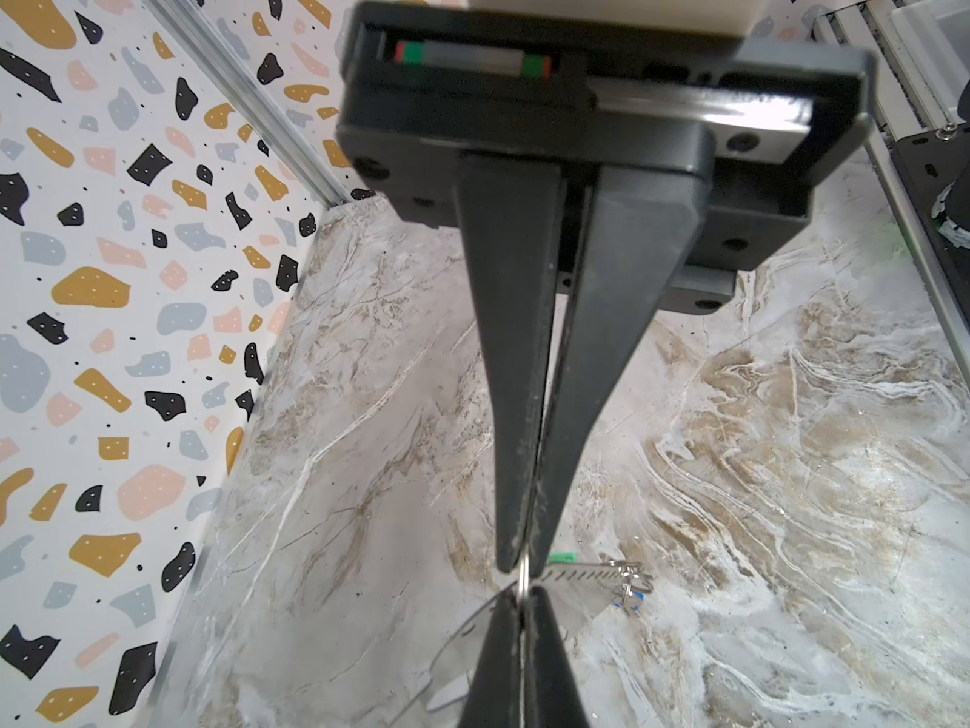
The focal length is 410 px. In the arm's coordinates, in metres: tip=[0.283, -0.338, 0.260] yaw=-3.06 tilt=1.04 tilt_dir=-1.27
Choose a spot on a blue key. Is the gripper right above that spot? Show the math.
Blue key: at (633, 602)
Where the gripper would land: (631, 635)
Error right in the image ≈ 0.005 m
Error up in the image ≈ 0.020 m
Image right, in the arm's axes = (cos(yaw), sin(yaw)) = (cos(-3.06), sin(-3.06)) = (-0.997, -0.082)
Image up, in the arm's axes = (-sin(yaw), cos(yaw)) = (0.082, -0.997)
Move = error right × image right + error up × image up = 0.005 × (-0.997, -0.082) + 0.020 × (0.082, -0.997) = (-0.003, -0.020) m
New position = tip + move = (0.283, -0.338) + (-0.003, -0.020) = (0.280, -0.358) m
Length of the move = √((-0.003)² + (-0.020)²) = 0.02022 m
Lined up (within 0.02 m)? 0.02022 ≥ 0.02, so no
